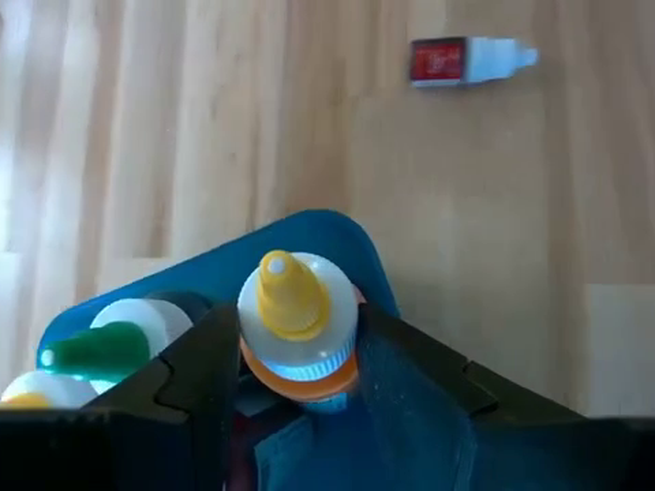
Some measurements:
Input: For alignment with the bottle seen at 452,60, is a rightward move of the end effector required?
A. No
B. Yes
Output: B
Input: Along the direction of approach, how far does the bottle seen at 452,60 lie ahead of the tips?
A. 10.2 cm
B. 16.3 cm
C. 26.3 cm
D. 42.3 cm
Output: A
